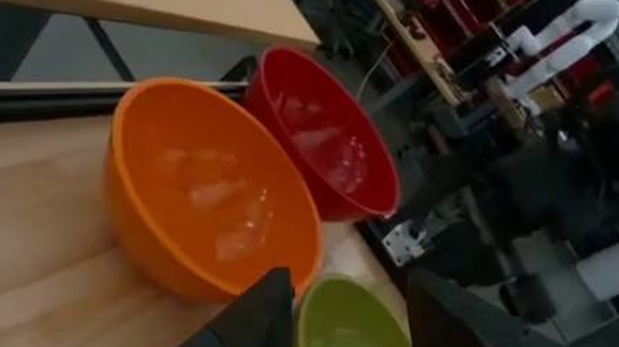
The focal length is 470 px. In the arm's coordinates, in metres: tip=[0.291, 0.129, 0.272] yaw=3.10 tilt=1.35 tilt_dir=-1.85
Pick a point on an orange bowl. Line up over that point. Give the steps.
Orange bowl: at (210, 200)
Spot straight below the gripper: below the picture
Gap right in the picture: about 0.065 m
Gap up in the picture: about 0.307 m
Picture right, in the arm's axes = (cos(yaw), sin(yaw)) = (cos(3.10), sin(3.10)) = (-0.999, 0.042)
Picture up, in the arm's axes = (-sin(yaw), cos(yaw)) = (-0.042, -0.999)
Move = gap right * picture right + gap up * picture up = 0.065 * (-0.999, 0.042) + 0.307 * (-0.042, -0.999) = (-0.078, -0.304) m
Target = tip + move = (0.291, 0.129) + (-0.078, -0.304) = (0.213, -0.175) m
Length of the move = sqrt((-0.078)^2 + (-0.304)^2) = 0.314 m
Lined up before moving (within 0.02 m)? 0.314 >= 0.02, so no
